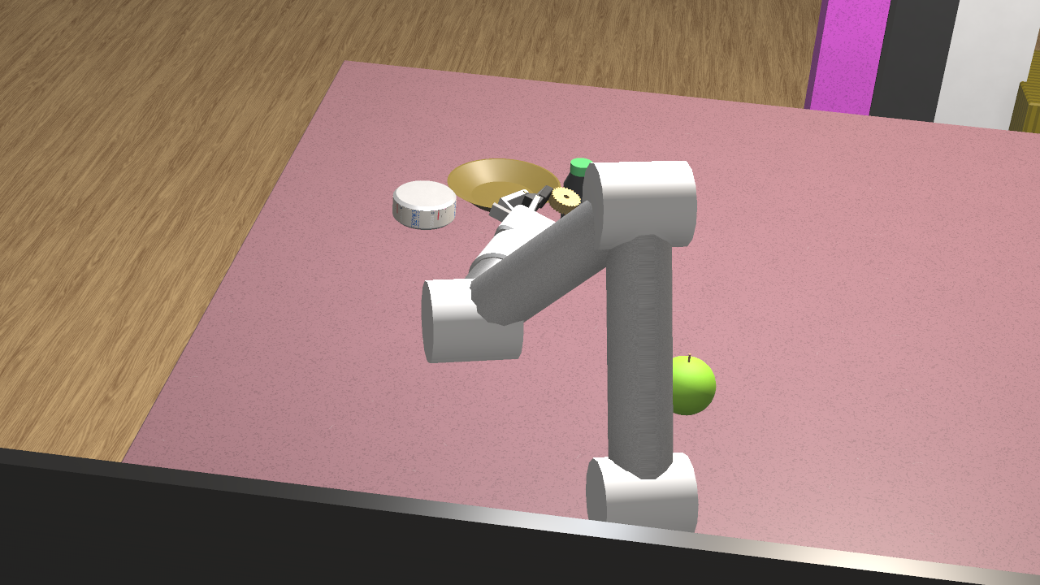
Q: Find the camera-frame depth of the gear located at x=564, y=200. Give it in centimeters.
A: 174 cm
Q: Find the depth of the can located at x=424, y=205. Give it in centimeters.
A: 212 cm
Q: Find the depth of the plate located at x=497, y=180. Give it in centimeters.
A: 227 cm
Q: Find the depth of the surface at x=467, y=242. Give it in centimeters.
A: 211 cm
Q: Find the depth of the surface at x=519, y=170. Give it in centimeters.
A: 228 cm
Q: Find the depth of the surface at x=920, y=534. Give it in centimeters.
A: 164 cm
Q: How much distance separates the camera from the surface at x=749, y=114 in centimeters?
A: 254 cm
